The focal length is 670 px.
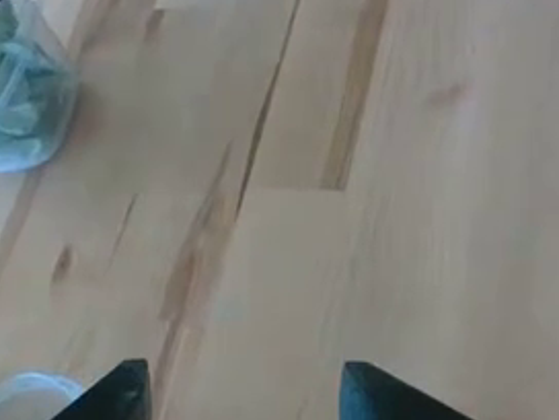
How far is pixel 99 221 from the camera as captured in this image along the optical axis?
1.007 feet

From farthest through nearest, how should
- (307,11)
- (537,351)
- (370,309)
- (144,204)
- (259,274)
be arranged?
(307,11) > (144,204) > (259,274) > (370,309) > (537,351)

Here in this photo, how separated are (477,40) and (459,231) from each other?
3.37 inches

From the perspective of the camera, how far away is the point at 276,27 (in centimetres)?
32.8

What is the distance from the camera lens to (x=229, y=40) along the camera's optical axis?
33.6cm

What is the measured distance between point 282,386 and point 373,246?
62 mm

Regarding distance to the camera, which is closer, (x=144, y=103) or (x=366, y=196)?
(x=366, y=196)

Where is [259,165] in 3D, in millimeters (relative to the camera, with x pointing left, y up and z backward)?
(9, 19, -291)

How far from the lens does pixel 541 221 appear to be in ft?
0.781

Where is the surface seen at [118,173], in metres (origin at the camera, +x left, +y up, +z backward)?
(0.078, 0.017, -0.317)

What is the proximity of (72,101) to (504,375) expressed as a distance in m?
0.249

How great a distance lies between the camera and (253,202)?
28.2 cm

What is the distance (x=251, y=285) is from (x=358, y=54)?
0.371ft

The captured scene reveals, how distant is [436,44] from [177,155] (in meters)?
0.120

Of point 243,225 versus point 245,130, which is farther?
point 245,130

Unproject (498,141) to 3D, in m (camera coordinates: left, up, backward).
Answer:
(-0.078, 0.024, -0.259)

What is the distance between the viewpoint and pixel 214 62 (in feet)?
1.088

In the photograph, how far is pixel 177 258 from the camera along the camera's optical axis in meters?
0.281

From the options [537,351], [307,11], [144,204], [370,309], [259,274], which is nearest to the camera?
[537,351]

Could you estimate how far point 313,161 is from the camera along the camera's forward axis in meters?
0.283

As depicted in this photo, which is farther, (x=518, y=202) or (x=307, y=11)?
(x=307, y=11)

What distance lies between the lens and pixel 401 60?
292 mm

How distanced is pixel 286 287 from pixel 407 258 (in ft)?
0.150
